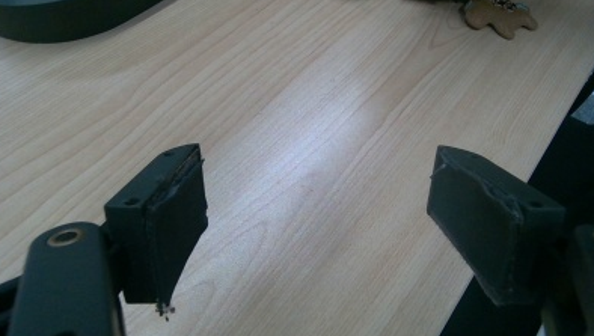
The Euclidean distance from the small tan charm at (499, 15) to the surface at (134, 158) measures 289 mm.
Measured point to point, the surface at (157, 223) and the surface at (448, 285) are 152 mm apart.
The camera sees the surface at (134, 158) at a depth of 193 mm.
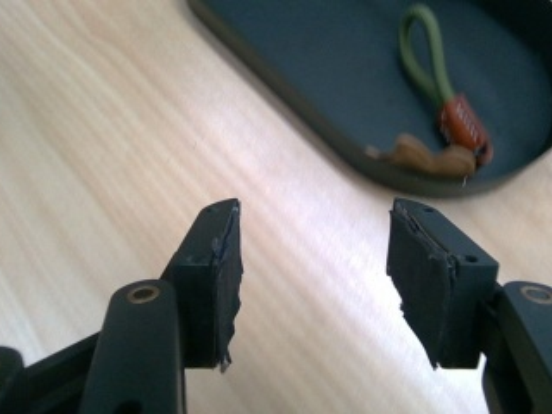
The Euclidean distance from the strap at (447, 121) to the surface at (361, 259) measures 99 mm.
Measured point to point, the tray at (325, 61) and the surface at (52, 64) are 191 mm apart.
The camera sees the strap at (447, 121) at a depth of 221 mm.
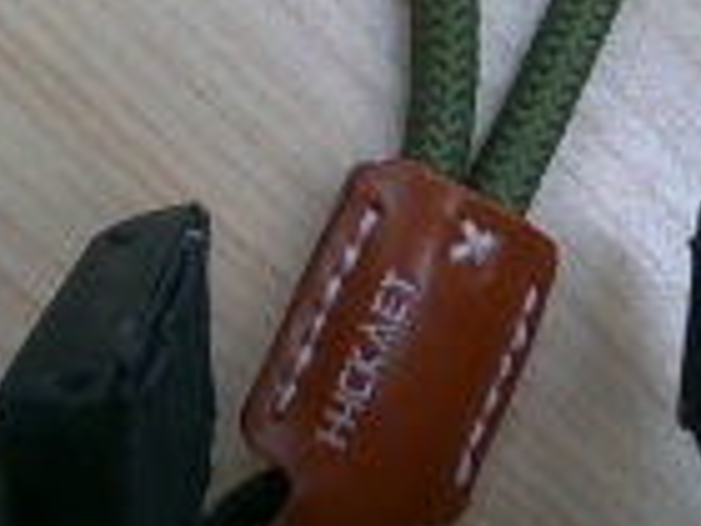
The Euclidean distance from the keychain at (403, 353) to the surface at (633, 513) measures 34 mm.
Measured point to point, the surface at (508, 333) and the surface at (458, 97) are 25 mm apart.
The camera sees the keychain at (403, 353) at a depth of 107 mm.
